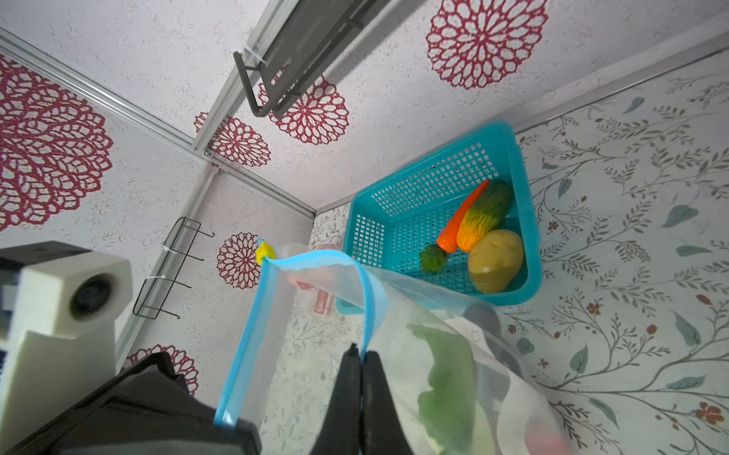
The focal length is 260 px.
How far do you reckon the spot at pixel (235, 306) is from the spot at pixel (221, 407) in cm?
Roughly 74.3cm.

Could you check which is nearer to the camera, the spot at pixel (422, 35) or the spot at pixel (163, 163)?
The spot at pixel (422, 35).

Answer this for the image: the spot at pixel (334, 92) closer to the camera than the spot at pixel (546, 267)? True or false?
False.

